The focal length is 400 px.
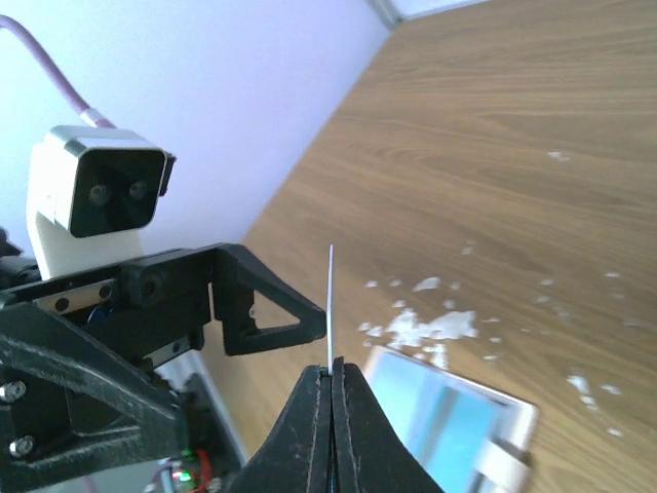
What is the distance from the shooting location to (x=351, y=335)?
442 millimetres

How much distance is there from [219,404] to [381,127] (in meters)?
0.463

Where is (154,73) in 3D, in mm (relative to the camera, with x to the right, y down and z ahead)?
(-279, -278, 634)

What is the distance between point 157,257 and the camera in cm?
20.8

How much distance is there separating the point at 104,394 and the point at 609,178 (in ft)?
1.280

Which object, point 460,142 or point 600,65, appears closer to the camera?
point 600,65

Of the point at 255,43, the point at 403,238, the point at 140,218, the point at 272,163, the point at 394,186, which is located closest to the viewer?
the point at 140,218

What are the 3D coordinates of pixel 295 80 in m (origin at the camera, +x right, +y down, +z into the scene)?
(-0.065, -0.313, 0.747)

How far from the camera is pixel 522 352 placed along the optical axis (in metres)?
0.314

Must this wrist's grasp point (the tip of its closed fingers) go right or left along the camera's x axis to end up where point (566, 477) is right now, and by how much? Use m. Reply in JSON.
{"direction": "right", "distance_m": 0.152}

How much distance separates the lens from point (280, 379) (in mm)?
482

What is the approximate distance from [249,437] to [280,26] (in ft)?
2.162

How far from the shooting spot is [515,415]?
293 millimetres

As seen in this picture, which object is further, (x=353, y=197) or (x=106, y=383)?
(x=353, y=197)

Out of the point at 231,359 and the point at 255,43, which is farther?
the point at 255,43

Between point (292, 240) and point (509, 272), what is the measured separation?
0.347 m

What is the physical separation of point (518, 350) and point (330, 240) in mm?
300

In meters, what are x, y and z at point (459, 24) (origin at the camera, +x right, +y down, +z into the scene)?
(0.203, -0.351, 0.624)

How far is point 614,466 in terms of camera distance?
9.60 inches

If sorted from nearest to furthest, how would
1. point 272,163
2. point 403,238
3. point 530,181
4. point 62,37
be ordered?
1. point 530,181
2. point 403,238
3. point 62,37
4. point 272,163

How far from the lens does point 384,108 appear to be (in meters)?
0.643

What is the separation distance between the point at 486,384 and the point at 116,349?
26.8 cm

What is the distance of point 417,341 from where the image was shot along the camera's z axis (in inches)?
15.06

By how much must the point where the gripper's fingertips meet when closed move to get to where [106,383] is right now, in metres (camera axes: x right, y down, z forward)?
(-0.070, 0.009, 0.029)

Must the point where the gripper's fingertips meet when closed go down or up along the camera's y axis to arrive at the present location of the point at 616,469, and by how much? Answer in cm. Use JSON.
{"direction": "down", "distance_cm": 10.2}

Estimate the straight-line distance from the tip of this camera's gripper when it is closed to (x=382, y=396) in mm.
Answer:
302

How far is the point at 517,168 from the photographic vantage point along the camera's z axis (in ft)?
1.336
